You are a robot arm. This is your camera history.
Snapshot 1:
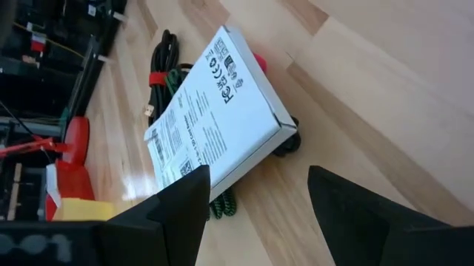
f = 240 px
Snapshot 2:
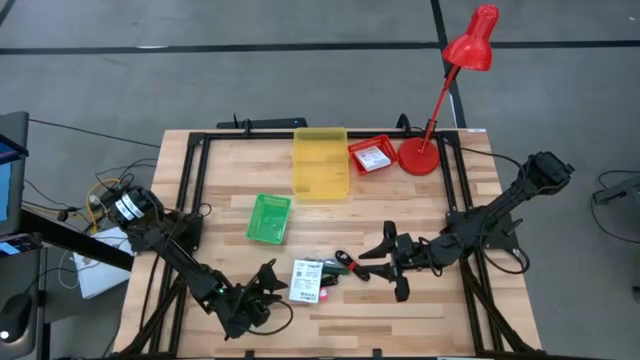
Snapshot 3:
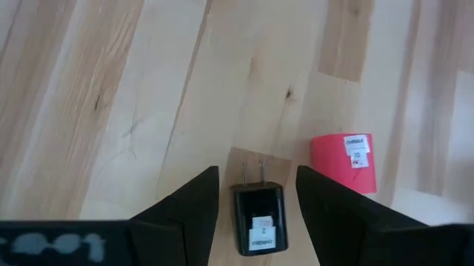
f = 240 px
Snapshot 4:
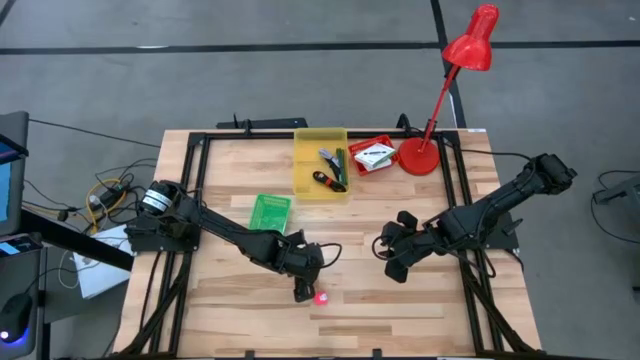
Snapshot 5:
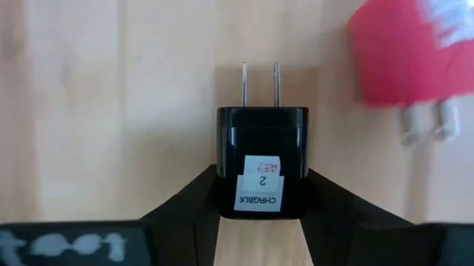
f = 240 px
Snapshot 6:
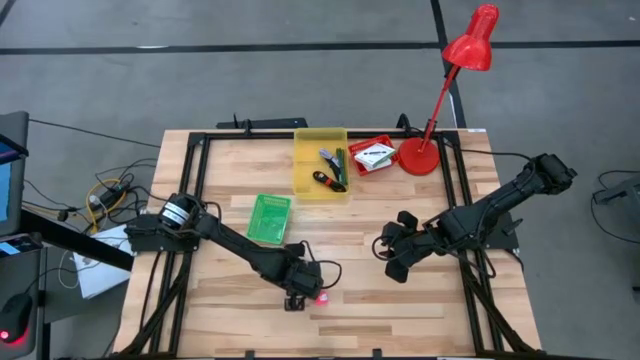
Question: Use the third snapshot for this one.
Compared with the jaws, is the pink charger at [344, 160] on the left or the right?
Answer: right

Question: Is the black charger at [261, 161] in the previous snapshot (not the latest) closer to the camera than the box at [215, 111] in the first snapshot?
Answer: yes

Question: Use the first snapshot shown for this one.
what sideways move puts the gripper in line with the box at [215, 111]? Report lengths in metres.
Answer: 0.024 m left

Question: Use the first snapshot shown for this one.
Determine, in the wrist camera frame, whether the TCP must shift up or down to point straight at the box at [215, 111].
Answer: up

